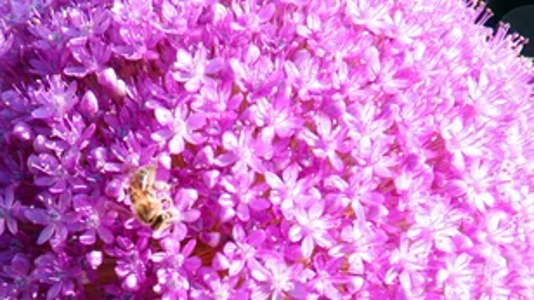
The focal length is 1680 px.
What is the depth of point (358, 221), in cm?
32.7
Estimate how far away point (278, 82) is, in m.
0.329
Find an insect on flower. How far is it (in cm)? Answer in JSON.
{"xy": [151, 200], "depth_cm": 32.5}
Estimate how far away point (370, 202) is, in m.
0.329
